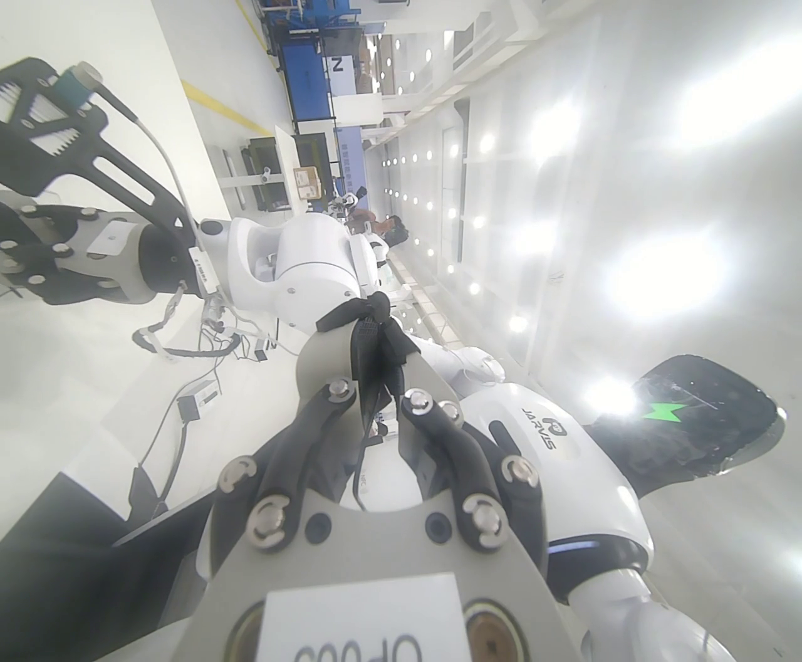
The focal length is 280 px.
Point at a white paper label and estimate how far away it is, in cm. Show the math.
Position in the image: (359, 610)
Edge pixels: (262, 617), (462, 617)
Apparent span = 462 − 262 = 200 px
Actual span ≈ 3.5 cm
Depth = focal length × actual span ÷ apparent span = 280 × 3.5 ÷ 200 = 4.9 cm
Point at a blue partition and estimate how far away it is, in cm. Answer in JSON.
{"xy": [309, 68], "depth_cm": 495.4}
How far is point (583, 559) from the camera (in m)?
0.347
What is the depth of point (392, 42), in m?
5.552
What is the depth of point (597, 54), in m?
3.613
